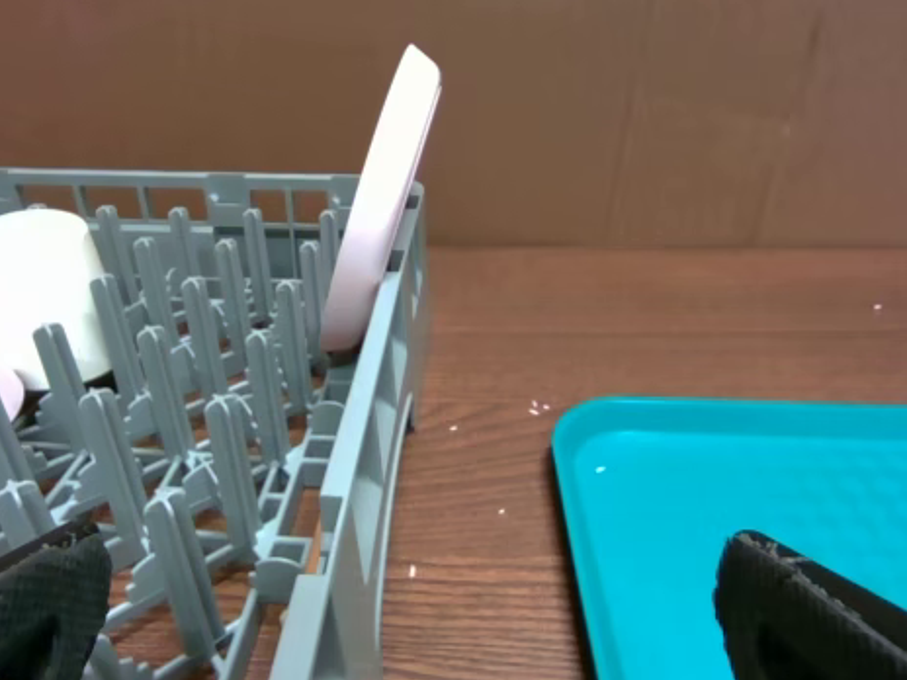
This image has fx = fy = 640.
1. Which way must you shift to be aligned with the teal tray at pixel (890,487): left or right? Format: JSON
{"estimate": "right"}
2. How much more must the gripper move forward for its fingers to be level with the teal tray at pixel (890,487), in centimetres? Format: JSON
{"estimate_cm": 19.5}
